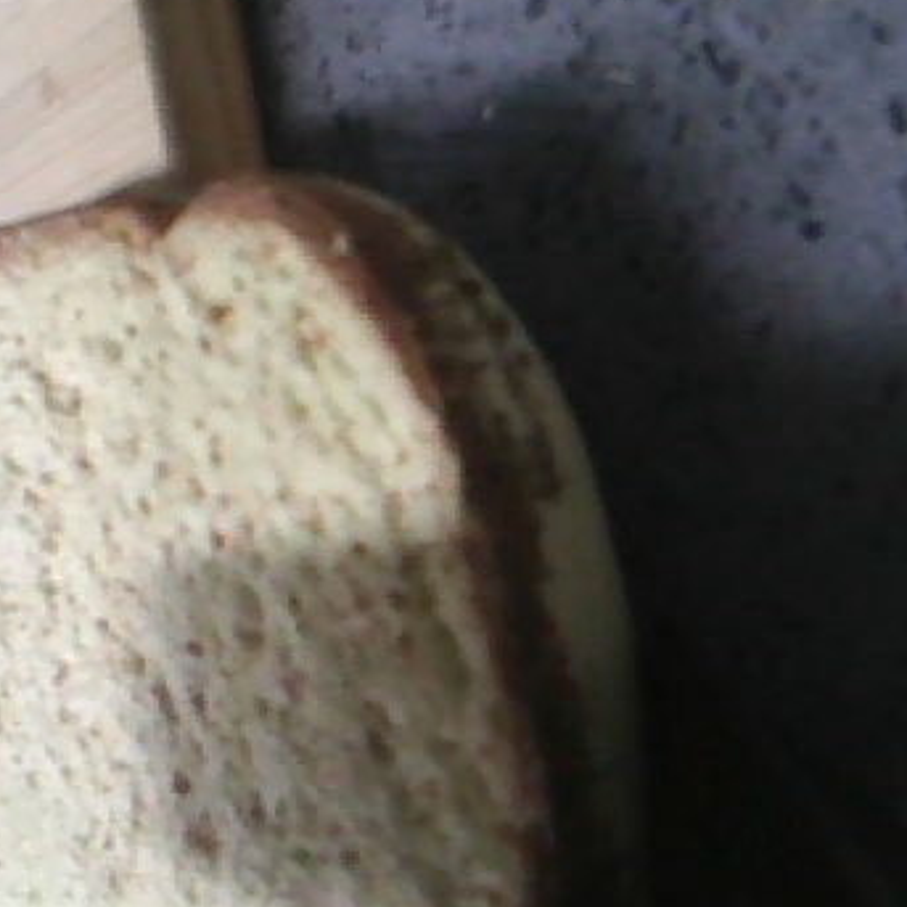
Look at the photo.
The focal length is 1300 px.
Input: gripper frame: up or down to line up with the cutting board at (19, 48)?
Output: Up.
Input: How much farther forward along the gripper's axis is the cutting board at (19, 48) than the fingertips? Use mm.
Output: 88 mm.
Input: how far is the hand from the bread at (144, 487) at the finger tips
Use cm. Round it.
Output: 4 cm.
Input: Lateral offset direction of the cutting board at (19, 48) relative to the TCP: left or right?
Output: Left.
